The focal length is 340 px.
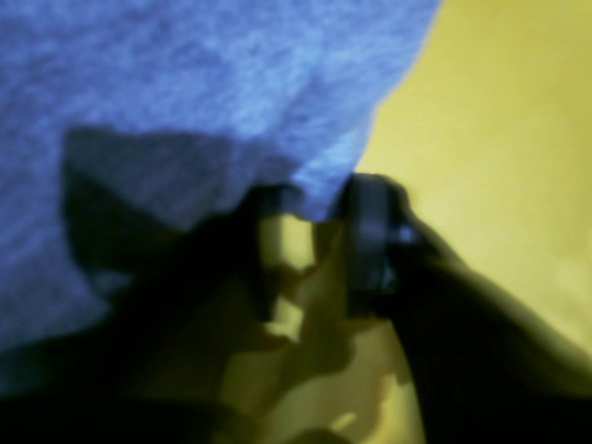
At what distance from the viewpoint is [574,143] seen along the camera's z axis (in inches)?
5.39

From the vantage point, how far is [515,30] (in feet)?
0.426

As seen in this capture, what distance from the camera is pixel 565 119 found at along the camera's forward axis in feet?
0.443

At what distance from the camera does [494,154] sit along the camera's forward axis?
127 mm

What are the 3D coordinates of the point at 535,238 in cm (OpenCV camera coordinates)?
(10.0, 0.7, 13.2)

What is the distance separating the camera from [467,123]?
124 millimetres

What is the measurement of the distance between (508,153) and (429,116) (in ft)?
0.126

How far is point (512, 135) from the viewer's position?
129 millimetres

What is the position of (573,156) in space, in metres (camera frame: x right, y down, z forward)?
(0.121, -0.028, 0.137)

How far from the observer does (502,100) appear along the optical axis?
12.8 cm

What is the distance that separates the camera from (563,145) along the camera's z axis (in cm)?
13.5

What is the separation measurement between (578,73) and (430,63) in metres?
0.076

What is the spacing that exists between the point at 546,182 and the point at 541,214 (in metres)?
0.014

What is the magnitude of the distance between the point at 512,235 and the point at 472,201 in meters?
0.024

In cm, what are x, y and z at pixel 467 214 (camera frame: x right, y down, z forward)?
(6.6, -0.3, 12.4)

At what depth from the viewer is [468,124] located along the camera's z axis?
12.4 cm

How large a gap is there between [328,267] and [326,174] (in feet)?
0.096

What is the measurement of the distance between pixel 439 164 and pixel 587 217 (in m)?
0.081
